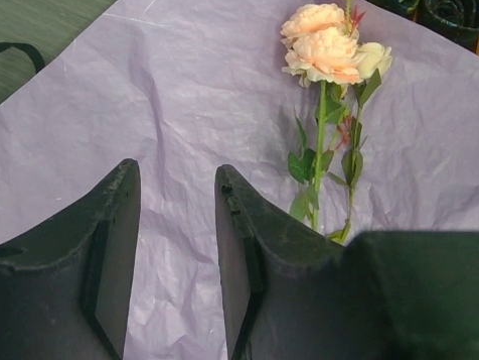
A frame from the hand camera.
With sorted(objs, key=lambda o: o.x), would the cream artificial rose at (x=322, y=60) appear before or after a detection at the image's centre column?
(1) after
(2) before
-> 1
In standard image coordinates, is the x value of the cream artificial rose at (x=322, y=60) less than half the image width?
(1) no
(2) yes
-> 1
